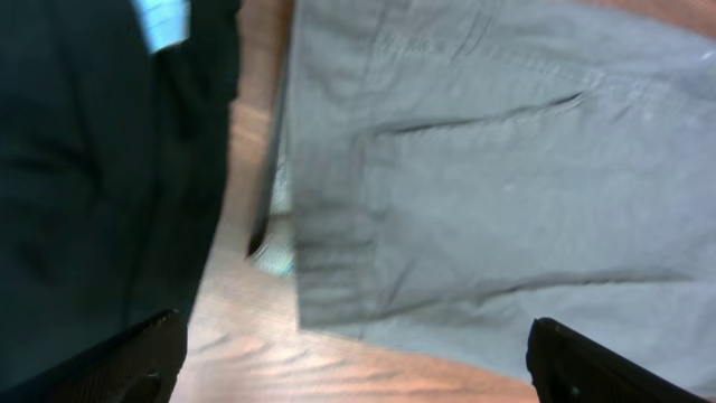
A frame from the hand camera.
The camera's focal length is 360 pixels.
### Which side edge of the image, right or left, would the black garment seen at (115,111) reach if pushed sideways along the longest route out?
right

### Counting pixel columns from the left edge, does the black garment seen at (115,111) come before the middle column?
yes

